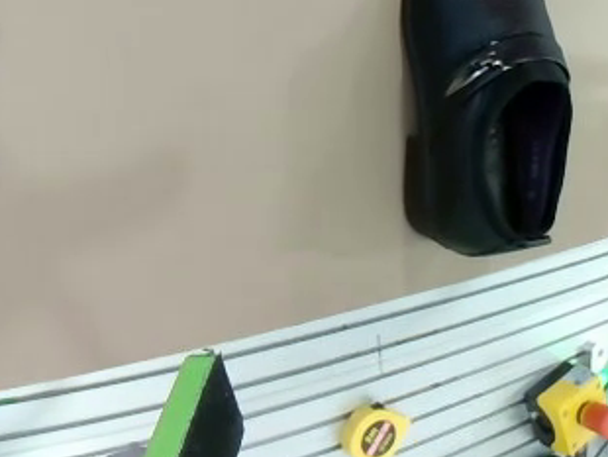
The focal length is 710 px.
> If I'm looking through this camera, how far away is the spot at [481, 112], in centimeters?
Around 41.0 centimeters.
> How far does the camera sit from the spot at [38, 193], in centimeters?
Around 37.8 centimeters.
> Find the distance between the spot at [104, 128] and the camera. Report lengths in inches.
Around 15.3 inches.
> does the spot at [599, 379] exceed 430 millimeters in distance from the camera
Yes.
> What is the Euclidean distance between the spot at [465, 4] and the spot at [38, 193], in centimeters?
Around 28.1 centimeters.
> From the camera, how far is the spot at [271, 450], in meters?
Around 0.642 meters.
